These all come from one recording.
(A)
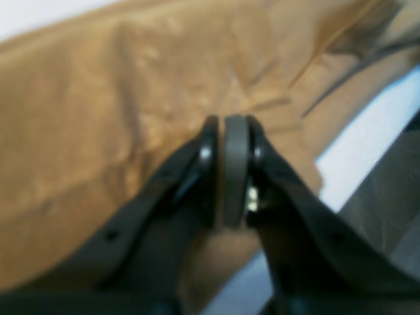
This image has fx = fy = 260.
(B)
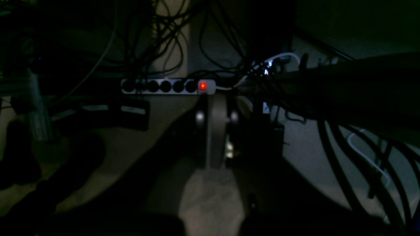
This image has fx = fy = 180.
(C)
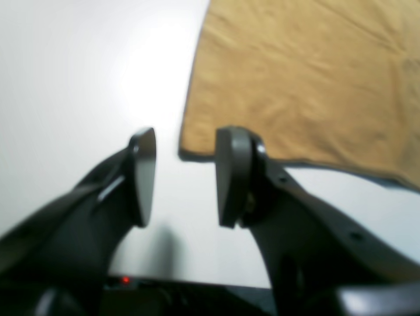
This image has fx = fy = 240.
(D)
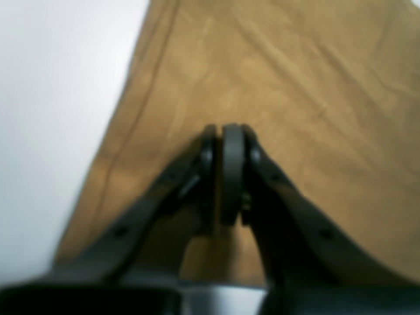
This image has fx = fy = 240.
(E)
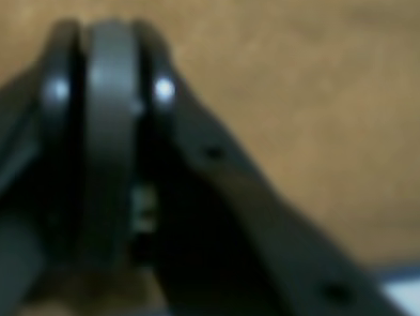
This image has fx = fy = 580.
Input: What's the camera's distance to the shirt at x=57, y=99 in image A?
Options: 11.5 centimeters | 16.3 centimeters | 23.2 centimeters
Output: 11.5 centimeters
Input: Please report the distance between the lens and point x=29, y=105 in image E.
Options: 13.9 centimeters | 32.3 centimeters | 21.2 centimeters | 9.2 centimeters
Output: 9.2 centimeters
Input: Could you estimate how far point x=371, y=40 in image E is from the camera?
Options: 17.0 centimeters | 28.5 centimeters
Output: 17.0 centimeters
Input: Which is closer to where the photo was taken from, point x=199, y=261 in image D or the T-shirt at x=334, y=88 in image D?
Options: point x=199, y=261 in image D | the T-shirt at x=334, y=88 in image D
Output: point x=199, y=261 in image D
